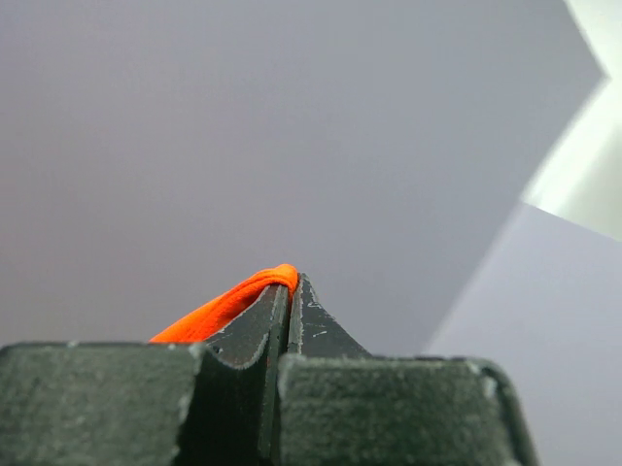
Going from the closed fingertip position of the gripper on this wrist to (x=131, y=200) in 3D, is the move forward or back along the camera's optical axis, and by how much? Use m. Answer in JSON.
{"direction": "forward", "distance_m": 0.405}

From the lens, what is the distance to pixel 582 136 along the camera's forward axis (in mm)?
913

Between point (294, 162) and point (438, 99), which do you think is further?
point (438, 99)

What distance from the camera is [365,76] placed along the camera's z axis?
0.639 m

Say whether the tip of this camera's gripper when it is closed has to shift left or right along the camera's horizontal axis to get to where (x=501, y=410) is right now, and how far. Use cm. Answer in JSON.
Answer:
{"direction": "right", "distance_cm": 2.1}

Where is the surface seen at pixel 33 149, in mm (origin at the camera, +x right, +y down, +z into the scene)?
(-359, -112, 488)

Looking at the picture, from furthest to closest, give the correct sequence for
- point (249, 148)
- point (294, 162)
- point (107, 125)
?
point (294, 162) → point (249, 148) → point (107, 125)

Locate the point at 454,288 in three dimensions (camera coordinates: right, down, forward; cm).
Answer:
(35.5, 13.1, 93.0)

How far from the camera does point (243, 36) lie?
0.541m

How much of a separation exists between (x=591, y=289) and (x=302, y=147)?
0.621 meters

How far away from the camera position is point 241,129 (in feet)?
1.920

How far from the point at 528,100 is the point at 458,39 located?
242 millimetres

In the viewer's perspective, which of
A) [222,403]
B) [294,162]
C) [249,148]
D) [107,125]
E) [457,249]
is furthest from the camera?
[457,249]

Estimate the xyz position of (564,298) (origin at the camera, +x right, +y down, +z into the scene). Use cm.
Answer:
(51.9, 12.9, 76.7)

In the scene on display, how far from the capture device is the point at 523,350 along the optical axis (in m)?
0.813

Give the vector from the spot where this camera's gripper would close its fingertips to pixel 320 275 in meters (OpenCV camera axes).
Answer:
(0.027, 0.060, 0.597)

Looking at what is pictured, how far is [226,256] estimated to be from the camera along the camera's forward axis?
2.129ft

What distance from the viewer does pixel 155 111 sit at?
0.529 metres

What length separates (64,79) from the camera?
0.479 metres

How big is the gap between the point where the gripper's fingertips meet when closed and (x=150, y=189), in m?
0.479

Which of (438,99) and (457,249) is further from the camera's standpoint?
(457,249)

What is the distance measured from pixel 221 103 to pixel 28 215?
0.304m

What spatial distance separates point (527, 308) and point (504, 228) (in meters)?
0.199

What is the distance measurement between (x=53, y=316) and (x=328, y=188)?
478 mm

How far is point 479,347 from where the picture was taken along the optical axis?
35.43 inches

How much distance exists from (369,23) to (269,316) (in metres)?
0.636

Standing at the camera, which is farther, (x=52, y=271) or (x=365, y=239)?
(x=365, y=239)
